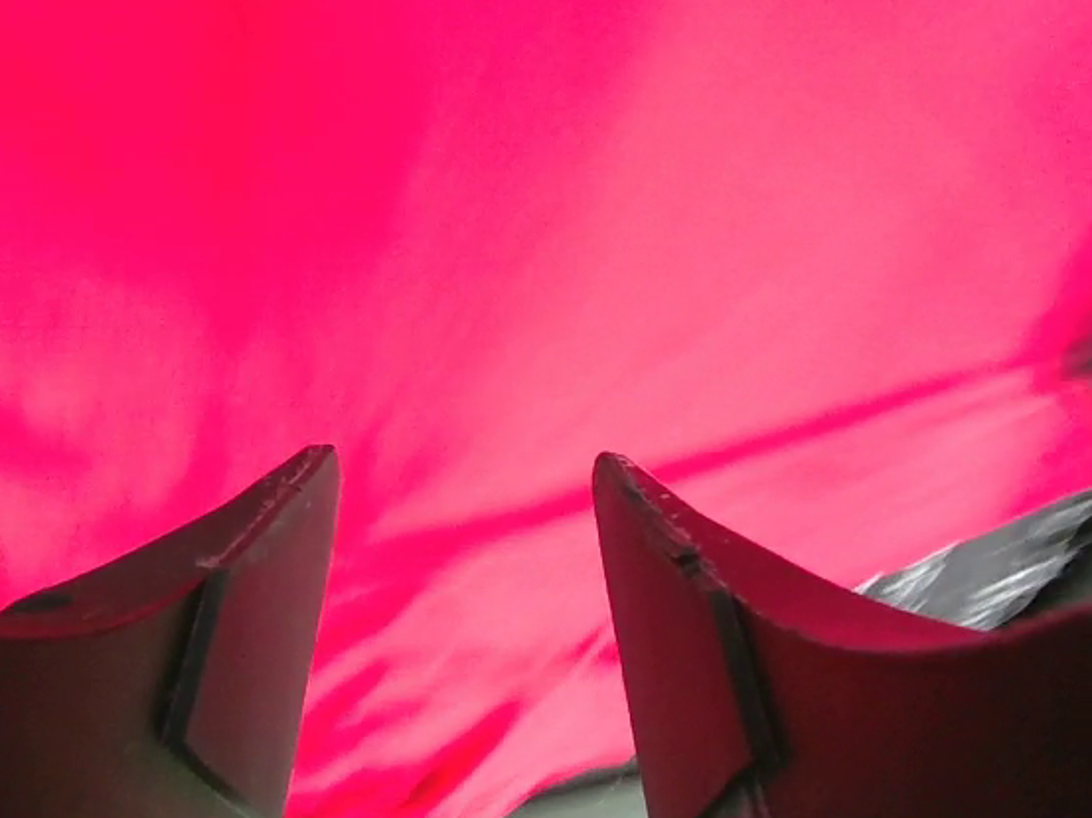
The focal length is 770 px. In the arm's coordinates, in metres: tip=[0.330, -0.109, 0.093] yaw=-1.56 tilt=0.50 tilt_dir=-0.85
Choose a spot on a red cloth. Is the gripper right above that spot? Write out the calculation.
Red cloth: at (486, 184)
Spot straight below the gripper: (353, 284)
Error right in the image ≈ 0.040 m
Error up in the image ≈ 0.025 m
Image right, in the arm's axes = (cos(yaw), sin(yaw)) = (cos(-1.56), sin(-1.56)) = (0.011, -1.000)
Image up, in the arm's axes = (-sin(yaw), cos(yaw)) = (1.000, 0.011)
Move = error right · image right + error up · image up = 0.040 · (0.011, -1.000) + 0.025 · (1.000, 0.011) = (0.025, -0.040) m
Goal = tip + move = (0.330, -0.109) + (0.025, -0.040) = (0.355, -0.149) m
Distance to move = √(0.025² + (-0.040)²) = 0.047 m
Lined up (within 0.02 m)? 0.047 ≥ 0.02, so no
